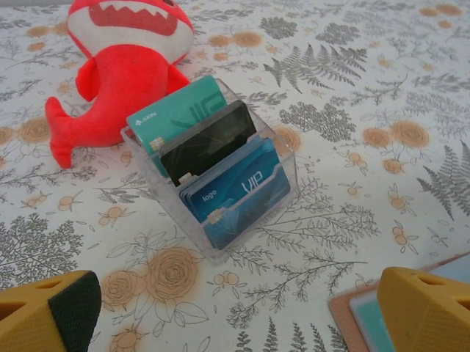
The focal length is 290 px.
Splitting the photo down the middle, which half would be wrong to throw away if the red shark plush is needed, right or left? left
Would the red shark plush have a smaller row number than the teal credit card at [158, 122] in an image array where row 0 is the top? yes
If the robot kept only the left half of the image, would the red shark plush still be visible? yes
If the photo were a map with north at the top, would the red shark plush be south of the teal credit card at [158, 122]? no
